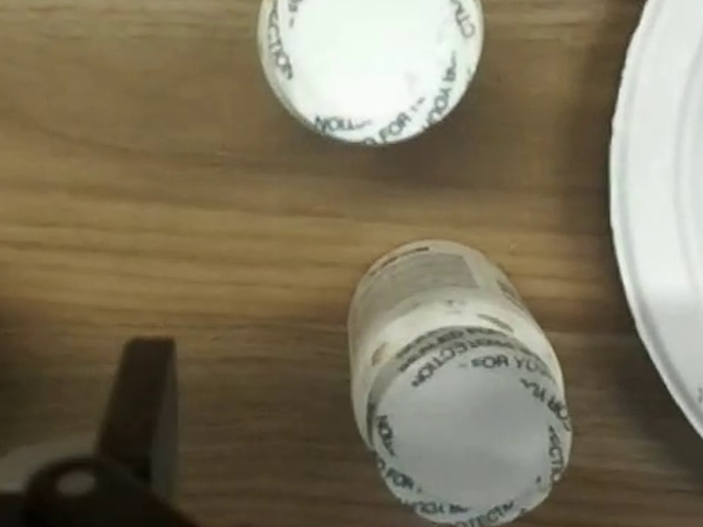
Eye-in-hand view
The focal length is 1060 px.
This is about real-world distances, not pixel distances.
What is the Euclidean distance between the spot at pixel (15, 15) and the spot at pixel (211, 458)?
136 millimeters
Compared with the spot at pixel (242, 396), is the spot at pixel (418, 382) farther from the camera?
no
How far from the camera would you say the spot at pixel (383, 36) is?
195 millimeters
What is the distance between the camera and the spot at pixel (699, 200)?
279 millimeters
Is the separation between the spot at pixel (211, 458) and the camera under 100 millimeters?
no
